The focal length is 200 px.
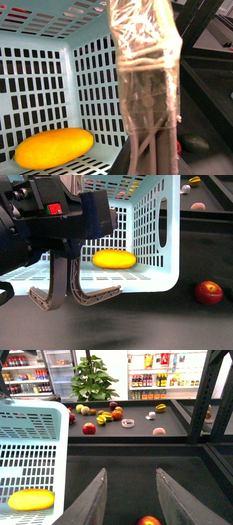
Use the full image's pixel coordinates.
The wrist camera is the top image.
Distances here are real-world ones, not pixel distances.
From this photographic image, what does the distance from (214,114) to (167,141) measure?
33.96 inches

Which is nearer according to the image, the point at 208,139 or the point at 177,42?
the point at 177,42

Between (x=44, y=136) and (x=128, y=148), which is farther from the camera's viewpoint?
(x=44, y=136)

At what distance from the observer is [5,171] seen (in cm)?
28.3

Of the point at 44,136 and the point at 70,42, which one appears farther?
the point at 70,42

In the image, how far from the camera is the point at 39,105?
0.330 m

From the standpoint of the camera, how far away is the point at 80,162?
314mm

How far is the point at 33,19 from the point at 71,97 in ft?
0.453

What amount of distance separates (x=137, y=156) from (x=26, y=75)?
287 mm

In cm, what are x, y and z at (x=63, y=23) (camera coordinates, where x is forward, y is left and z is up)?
(30.3, 7.8, 9.5)

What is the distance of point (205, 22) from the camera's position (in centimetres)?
106.1

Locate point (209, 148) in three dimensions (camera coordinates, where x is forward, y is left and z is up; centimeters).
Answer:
(69.1, -34.4, -22.5)

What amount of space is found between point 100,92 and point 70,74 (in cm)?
7.9

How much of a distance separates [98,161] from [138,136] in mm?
271

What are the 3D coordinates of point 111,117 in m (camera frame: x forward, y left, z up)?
(0.312, 0.008, -0.048)

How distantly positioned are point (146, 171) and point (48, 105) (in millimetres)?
303

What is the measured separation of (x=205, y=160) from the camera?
644 millimetres

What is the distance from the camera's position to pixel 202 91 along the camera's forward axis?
0.886 meters

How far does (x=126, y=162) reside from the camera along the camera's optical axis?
76mm

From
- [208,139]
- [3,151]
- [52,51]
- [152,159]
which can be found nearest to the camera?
[152,159]

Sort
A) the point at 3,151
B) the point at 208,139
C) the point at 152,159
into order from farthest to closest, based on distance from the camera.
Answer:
the point at 208,139 → the point at 3,151 → the point at 152,159

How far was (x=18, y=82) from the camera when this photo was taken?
30.8cm

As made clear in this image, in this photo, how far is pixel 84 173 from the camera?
0.933 ft
